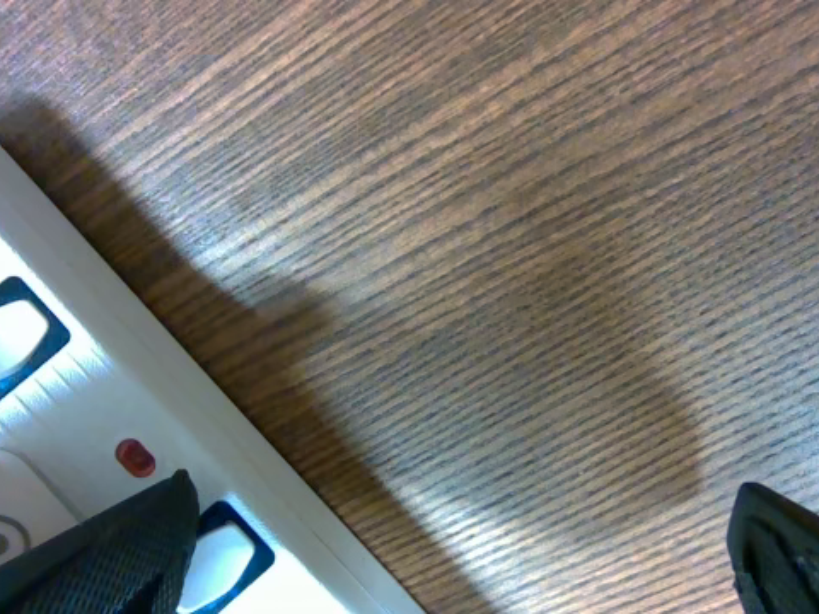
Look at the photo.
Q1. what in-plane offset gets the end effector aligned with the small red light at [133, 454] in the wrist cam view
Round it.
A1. 6 cm left and 1 cm up

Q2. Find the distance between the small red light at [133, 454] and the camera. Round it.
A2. 10 cm

